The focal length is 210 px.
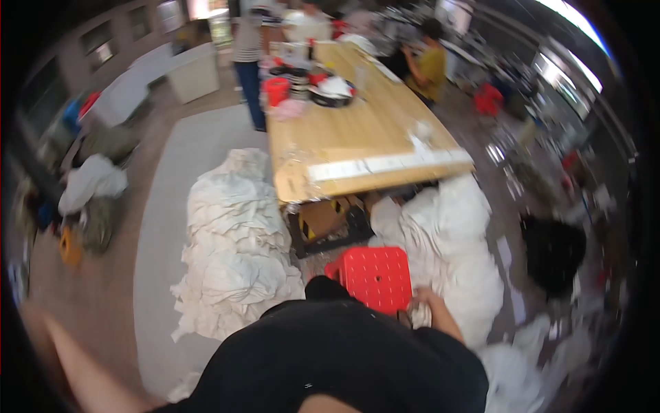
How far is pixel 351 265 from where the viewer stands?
860 millimetres

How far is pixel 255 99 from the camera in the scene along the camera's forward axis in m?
1.58

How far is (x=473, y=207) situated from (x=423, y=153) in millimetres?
396

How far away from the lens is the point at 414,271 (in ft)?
3.55

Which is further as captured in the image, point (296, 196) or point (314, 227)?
point (314, 227)

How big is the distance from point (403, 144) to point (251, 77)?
1.30 meters

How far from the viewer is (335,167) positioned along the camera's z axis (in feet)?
2.63

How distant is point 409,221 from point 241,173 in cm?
120.1

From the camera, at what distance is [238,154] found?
150.0 centimetres

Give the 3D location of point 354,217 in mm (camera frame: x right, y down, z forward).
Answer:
(214, 74, 1379)

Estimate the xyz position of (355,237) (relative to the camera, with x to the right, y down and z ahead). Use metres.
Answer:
(0.219, 0.202, 1.356)

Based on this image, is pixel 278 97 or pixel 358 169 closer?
pixel 358 169

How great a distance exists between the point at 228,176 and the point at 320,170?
610mm

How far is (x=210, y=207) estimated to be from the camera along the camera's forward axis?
971 mm

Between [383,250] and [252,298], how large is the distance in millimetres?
677

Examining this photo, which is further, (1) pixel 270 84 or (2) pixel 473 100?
(2) pixel 473 100

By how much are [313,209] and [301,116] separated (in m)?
0.56

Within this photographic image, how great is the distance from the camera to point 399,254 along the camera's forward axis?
887 mm

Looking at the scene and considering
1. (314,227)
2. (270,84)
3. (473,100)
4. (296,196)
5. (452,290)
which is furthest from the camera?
(473,100)

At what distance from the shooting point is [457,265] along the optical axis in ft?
2.94

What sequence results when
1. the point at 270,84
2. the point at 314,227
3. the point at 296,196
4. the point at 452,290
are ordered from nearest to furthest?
the point at 296,196 < the point at 452,290 < the point at 270,84 < the point at 314,227

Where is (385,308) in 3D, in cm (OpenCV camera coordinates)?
(26.5, 43.0, 78.9)

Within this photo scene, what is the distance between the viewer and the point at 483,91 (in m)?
1.79
